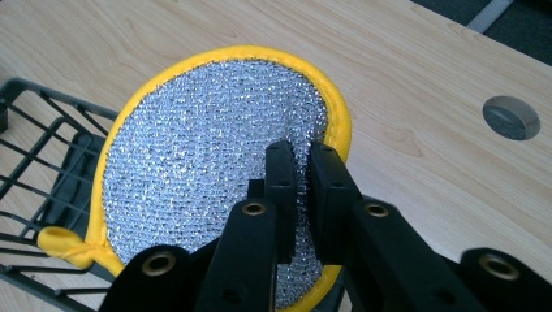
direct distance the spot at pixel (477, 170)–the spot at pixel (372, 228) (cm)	23.2
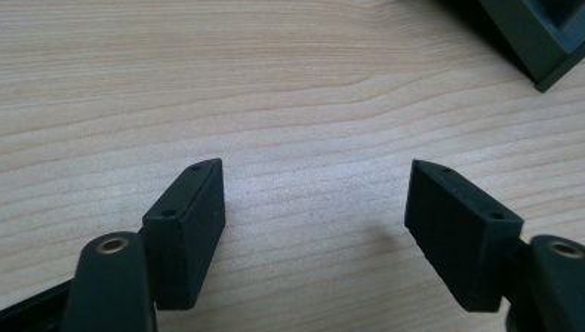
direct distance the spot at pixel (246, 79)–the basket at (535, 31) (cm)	13.1
